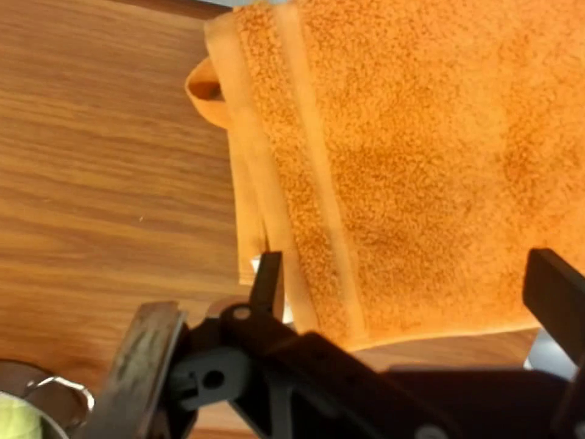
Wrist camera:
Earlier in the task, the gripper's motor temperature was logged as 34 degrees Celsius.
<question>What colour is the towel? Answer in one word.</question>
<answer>Orange</answer>
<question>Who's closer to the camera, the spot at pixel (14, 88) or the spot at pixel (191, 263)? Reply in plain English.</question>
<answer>The spot at pixel (14, 88), I think.</answer>
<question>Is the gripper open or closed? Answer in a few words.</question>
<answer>It is open</answer>
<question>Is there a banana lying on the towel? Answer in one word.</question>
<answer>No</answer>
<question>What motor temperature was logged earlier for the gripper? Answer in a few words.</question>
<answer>34 degrees Celsius</answer>
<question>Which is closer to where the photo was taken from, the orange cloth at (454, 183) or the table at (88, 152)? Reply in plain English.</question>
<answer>The orange cloth, I think.</answer>
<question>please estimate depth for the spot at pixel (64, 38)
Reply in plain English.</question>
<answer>The camera is 20.7 centimetres from the spot at pixel (64, 38).</answer>
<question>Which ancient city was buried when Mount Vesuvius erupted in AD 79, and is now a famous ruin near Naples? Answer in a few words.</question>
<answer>Pompeii</answer>
